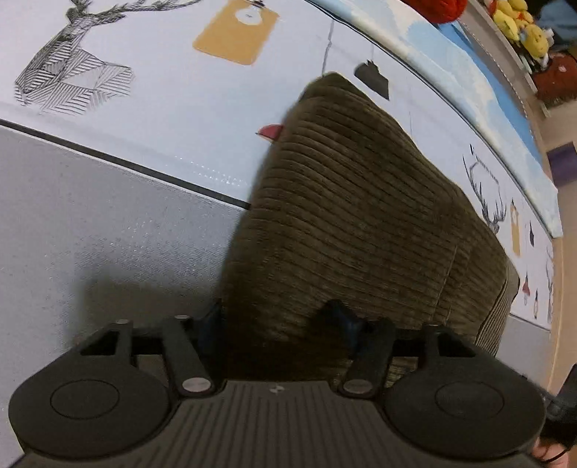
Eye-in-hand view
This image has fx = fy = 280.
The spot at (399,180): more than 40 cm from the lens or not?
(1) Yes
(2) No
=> 2
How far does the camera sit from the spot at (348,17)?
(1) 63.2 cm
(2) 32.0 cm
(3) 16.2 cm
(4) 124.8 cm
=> 2
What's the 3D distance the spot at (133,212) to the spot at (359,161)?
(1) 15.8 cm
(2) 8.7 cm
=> 1
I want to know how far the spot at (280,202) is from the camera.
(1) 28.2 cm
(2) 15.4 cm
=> 2
